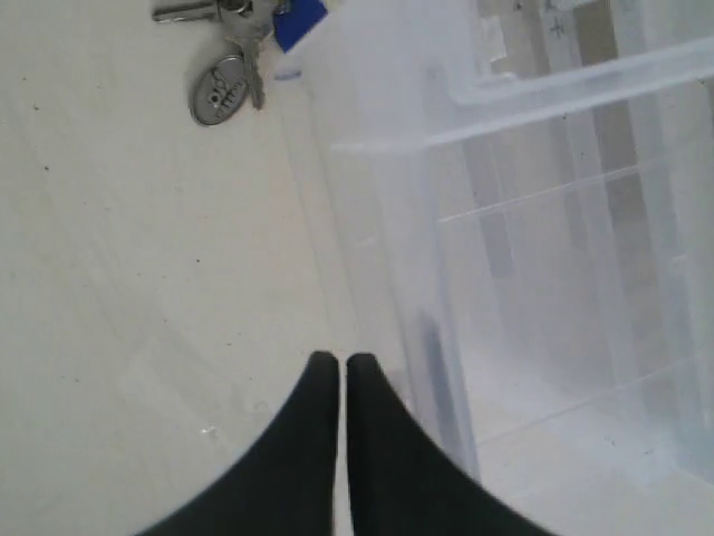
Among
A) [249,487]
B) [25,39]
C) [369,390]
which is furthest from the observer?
[25,39]

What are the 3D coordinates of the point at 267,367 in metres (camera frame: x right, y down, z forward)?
(-0.048, 0.066, 0.297)

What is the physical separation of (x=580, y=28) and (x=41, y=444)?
0.355 metres

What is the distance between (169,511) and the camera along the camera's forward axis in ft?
0.941

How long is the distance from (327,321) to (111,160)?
0.137 metres

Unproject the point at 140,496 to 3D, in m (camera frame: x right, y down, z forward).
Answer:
(-0.109, 0.127, 0.280)

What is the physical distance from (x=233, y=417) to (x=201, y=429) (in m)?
0.017

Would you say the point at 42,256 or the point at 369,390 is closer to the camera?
the point at 369,390

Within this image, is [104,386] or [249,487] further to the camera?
[104,386]

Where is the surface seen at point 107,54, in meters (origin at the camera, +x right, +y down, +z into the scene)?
(-0.113, -0.087, 0.252)

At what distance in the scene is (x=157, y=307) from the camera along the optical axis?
0.273 meters

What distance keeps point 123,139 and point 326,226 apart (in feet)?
0.356

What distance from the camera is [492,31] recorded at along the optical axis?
29.9 cm

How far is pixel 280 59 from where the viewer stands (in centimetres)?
28.0

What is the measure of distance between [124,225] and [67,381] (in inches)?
3.08

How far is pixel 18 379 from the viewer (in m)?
0.254

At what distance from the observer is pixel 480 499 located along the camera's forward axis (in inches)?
2.65

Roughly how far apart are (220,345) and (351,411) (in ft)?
0.665

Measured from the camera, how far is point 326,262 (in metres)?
0.302

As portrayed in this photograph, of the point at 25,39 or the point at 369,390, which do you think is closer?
the point at 369,390

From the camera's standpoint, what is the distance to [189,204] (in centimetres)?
27.2

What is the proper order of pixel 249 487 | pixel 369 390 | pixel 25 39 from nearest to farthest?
pixel 249 487 < pixel 369 390 < pixel 25 39

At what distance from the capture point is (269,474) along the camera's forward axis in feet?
0.236
